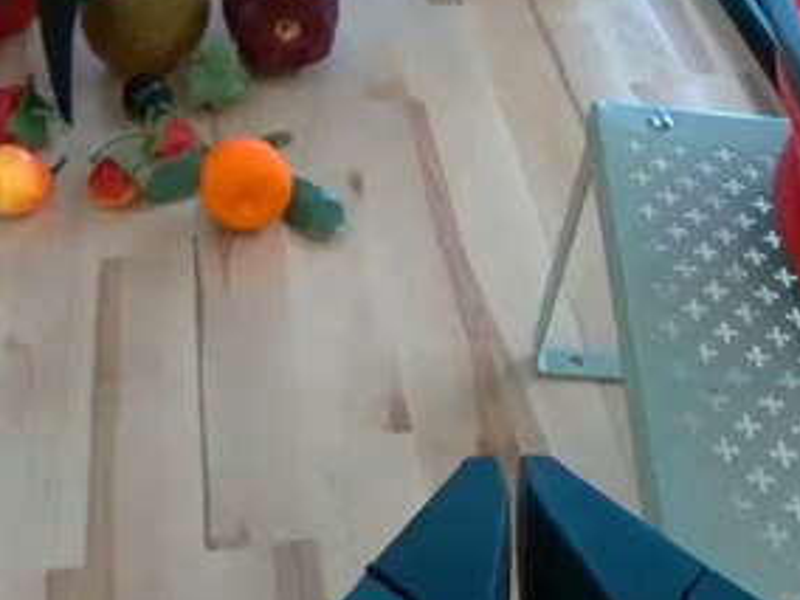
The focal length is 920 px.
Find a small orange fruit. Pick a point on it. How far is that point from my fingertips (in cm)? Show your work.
Where the fingertips would meet: at (527, 509), depth ≈ 10.9 cm
Small orange fruit: at (243, 176), depth ≈ 42.3 cm
Ahead = object depth − fingertip depth = 42.3 − 10.9 = 31.4 cm
Right of the fingertips ≈ -10.0 cm
Down from the fingertips ≈ -10.0 cm
Straight-line distance = √(ahead² + right² + down²) = √(31.4² + (-10.0)² + (-10.0)²) = 34.4 cm
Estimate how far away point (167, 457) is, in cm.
36.8
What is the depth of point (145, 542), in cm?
34.5
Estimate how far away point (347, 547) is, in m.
0.354
